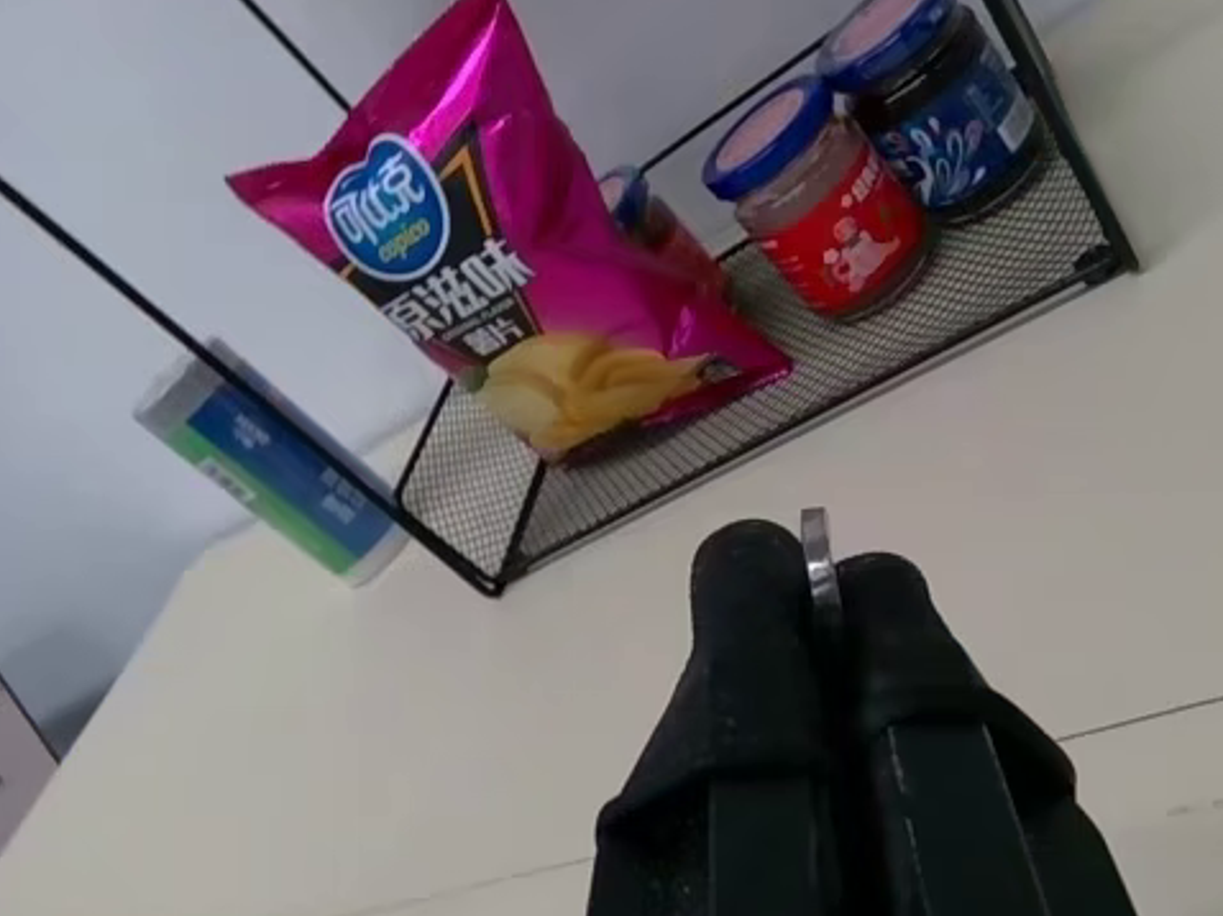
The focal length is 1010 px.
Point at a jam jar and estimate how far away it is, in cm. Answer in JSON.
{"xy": [804, 177], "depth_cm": 36.8}
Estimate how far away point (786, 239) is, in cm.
38.3
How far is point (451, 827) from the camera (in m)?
0.359
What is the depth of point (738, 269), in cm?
50.7
